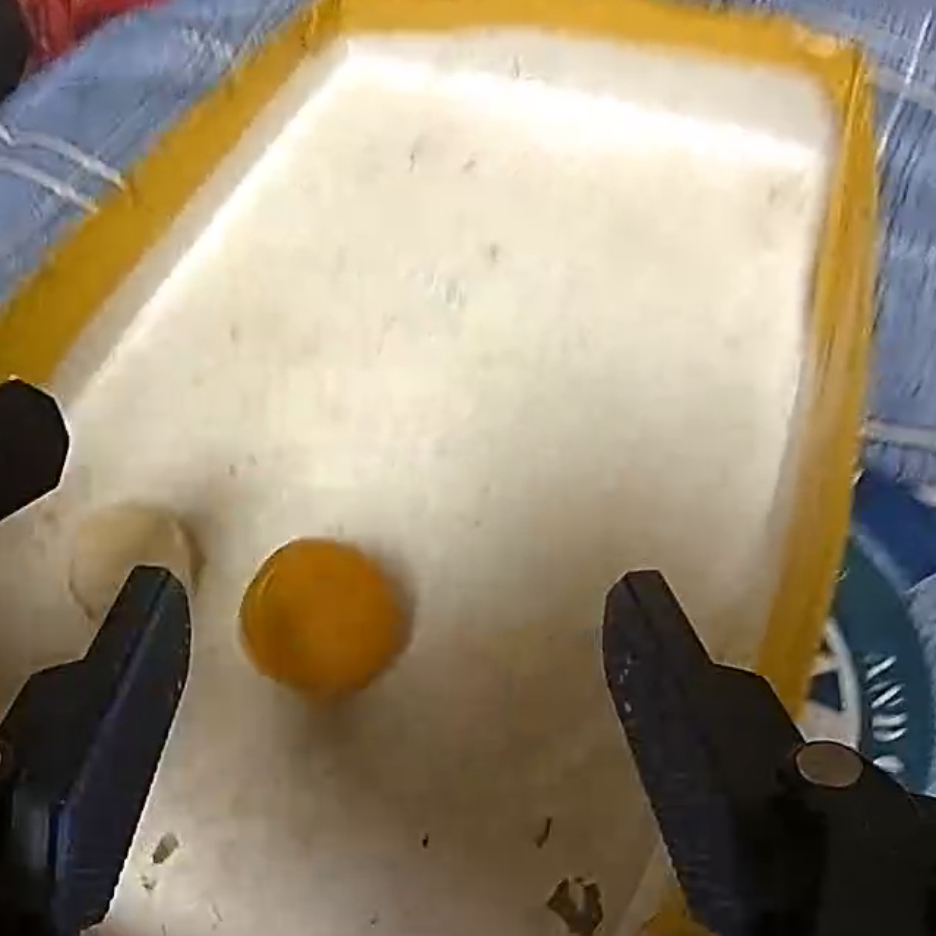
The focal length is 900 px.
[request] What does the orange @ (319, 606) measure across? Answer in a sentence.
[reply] My estimate is 3 cm.
